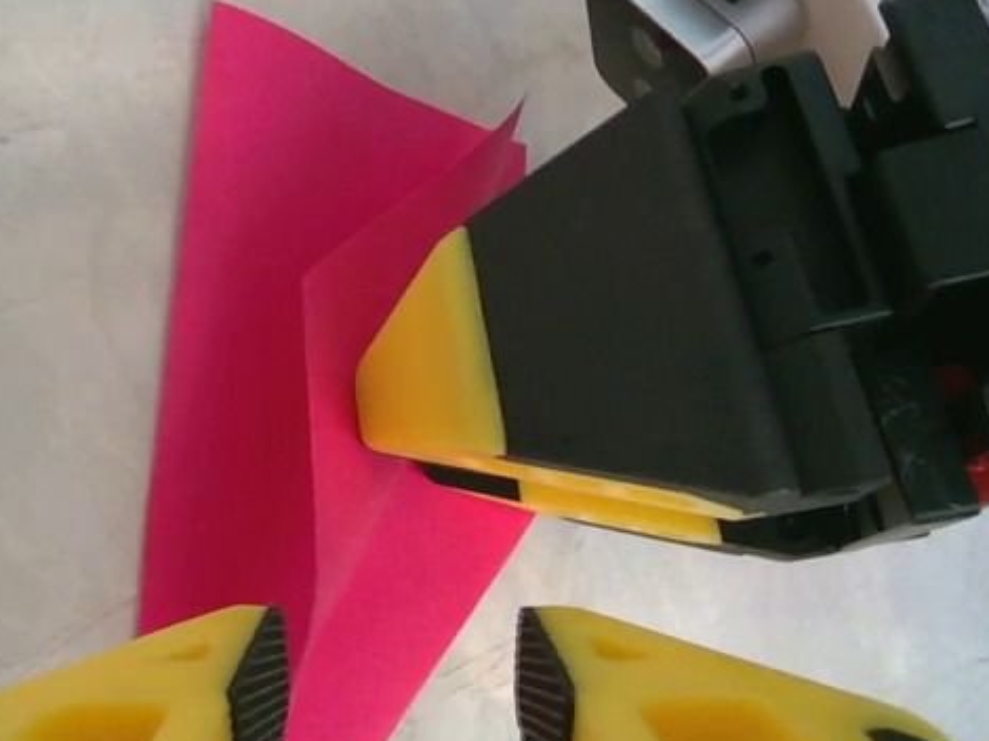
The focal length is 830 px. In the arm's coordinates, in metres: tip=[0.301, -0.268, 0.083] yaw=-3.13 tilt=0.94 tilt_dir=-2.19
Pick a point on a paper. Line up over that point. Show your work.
Paper: pixel (272, 510)
Spot straight below the gripper: (163, 617)
Error right in the picture ≈ 0.019 m
Error up in the picture ≈ 0.018 m
Picture right, in the arm's axes = (cos(yaw), sin(yaw)) = (cos(-3.13), sin(-3.13)) = (-1.000, -0.012)
Picture up, in the arm's axes = (-sin(yaw), cos(yaw)) = (0.012, -1.000)
Move = error right × picture right + error up × picture up = 0.019 × (-1.000, -0.012) + 0.018 × (0.012, -1.000) = (-0.019, -0.018) m
Target = tip + move = (0.301, -0.268) + (-0.019, -0.018) = (0.282, -0.286) m
Length of the move = √((-0.019)² + (-0.018)²) = 0.026 m
Lined up to begin with (within 0.02 m)? 0.026 ≥ 0.02, so no
